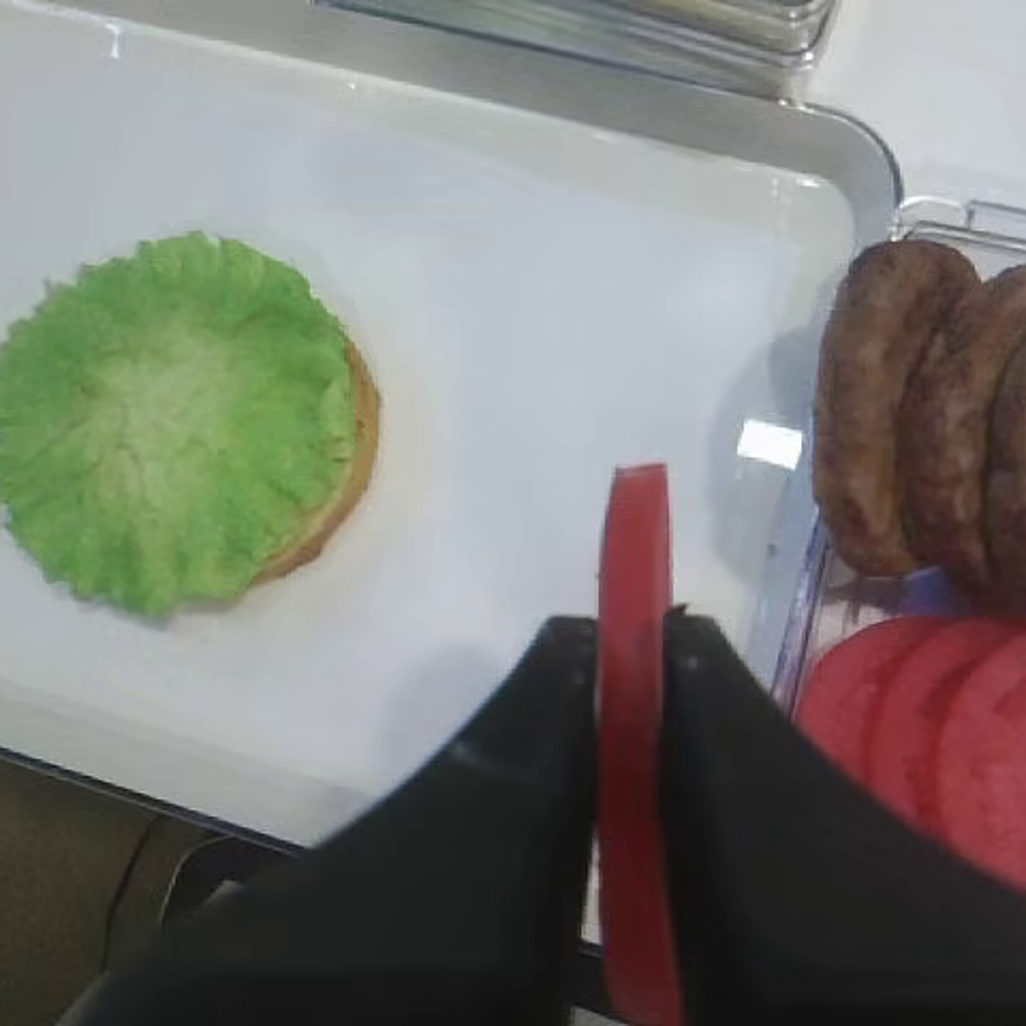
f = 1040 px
Query: To keep the lettuce at column 165, row 407 in the shot while discarding one half, right or left, which half goes?
Result: Right.
Query: Which direction of camera yaw, right or left, would bring the lettuce at column 165, row 407 closer to the middle of the image?
Result: Left.
